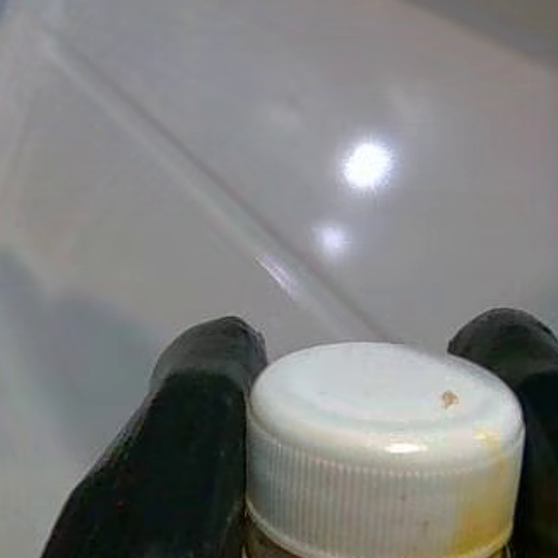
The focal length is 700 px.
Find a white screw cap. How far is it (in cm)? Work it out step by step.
Position in the image: (385, 445)
Edges: (249, 450), (519, 471)
Span in the image = sqrt((519 - 249)**2 + (471 - 450)**2) = 271 px
True span ~ 2.5 cm
Distance from the camera = focal length * true span / span in the image = 700 * 2.5 / 271 = 6.5 cm
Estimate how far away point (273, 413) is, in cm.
6.6
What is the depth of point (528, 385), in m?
0.072
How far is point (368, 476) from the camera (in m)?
0.060
